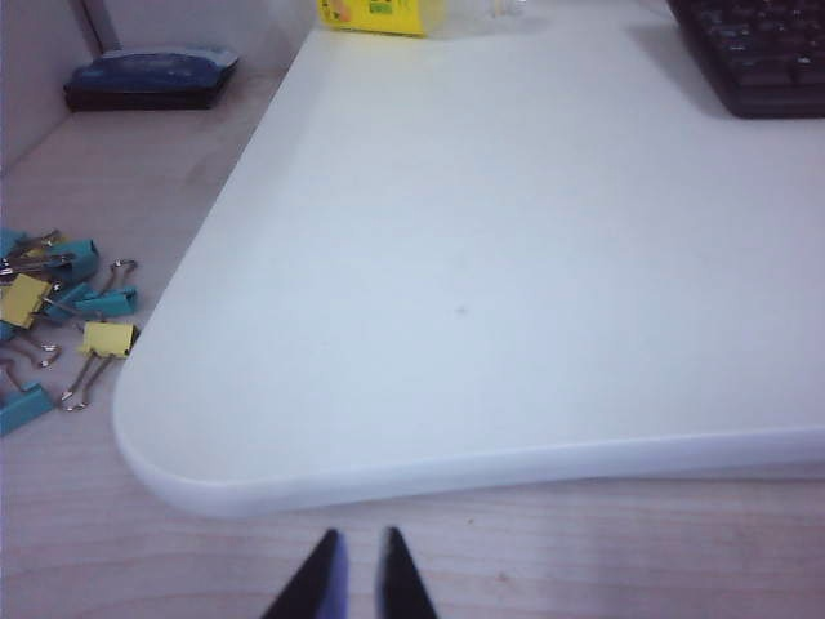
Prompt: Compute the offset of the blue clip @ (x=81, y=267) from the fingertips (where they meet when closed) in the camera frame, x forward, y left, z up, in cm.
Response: (23.5, 18.2, 6.2)

